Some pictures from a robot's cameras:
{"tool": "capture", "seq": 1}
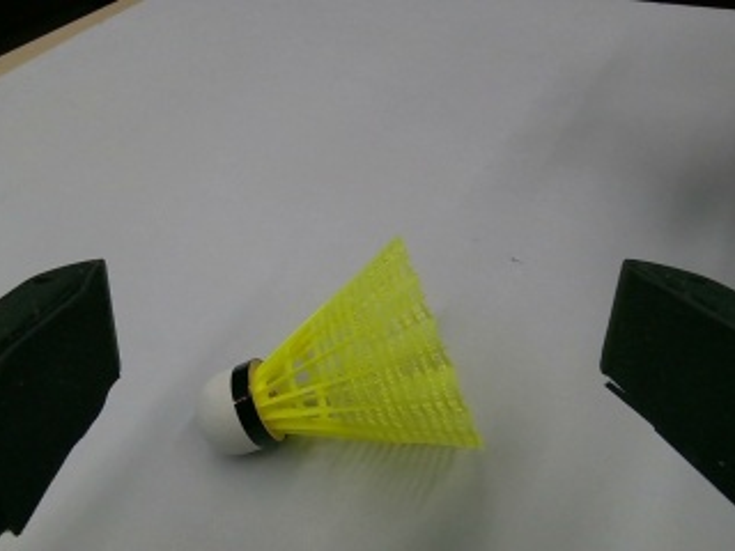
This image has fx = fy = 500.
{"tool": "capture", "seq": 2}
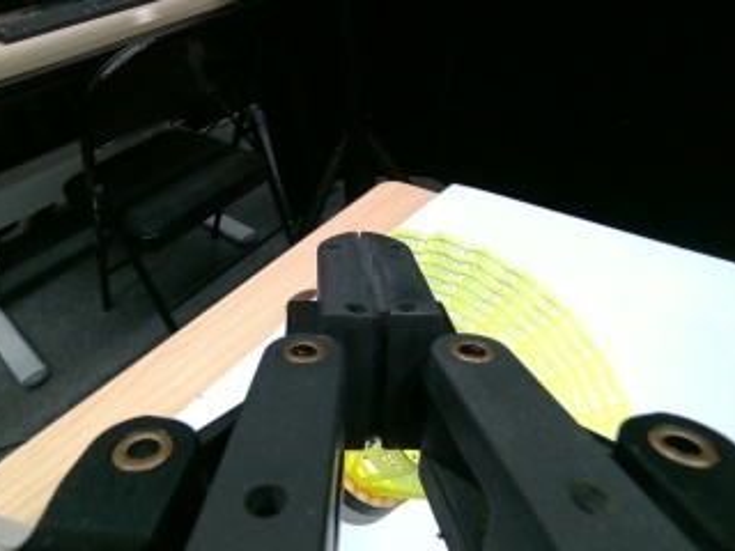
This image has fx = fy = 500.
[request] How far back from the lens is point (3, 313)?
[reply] 142.0 centimetres.
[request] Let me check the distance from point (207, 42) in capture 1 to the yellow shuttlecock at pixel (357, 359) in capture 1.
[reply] 32.3 centimetres.
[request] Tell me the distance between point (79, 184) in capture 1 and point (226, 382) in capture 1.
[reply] 17.3 centimetres.
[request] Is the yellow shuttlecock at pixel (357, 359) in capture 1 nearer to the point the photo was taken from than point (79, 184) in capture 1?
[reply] Yes.
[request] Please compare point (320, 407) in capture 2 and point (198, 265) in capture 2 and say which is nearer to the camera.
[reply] Point (320, 407) in capture 2.
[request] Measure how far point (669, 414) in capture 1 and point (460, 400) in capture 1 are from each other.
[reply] 5.4 centimetres.
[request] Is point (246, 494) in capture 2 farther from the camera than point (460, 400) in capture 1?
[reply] No.
